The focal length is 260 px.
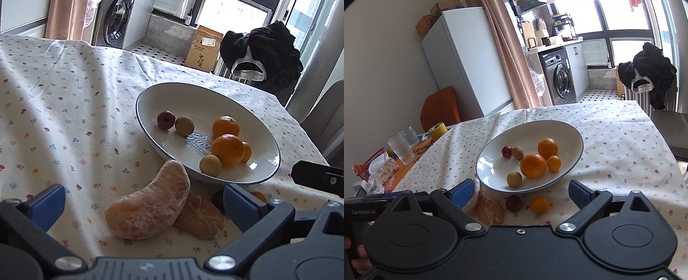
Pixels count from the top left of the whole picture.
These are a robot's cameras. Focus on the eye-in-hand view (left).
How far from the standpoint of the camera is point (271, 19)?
2475 mm

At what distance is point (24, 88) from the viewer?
31.7 centimetres

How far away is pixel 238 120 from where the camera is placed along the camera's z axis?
1.348ft

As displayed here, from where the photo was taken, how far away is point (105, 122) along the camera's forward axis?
32.5cm

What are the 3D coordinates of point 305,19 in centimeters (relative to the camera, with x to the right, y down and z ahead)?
(112.4, -94.9, 178.4)

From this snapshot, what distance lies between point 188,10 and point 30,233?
3.059m

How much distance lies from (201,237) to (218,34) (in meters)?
2.652

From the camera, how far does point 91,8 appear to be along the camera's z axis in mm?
1370

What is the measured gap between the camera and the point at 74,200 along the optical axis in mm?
221

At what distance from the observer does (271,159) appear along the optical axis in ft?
1.117

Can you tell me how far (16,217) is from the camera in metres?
0.075

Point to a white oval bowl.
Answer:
(155,97)

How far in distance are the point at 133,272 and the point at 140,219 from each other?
0.166 metres

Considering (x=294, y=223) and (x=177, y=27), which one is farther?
(x=177, y=27)

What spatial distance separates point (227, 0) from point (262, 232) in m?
3.010

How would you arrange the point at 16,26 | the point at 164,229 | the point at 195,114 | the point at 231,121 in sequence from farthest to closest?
the point at 16,26
the point at 195,114
the point at 231,121
the point at 164,229

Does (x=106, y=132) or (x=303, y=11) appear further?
(x=303, y=11)

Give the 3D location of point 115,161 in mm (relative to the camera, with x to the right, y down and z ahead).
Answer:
(-63, 24, 285)
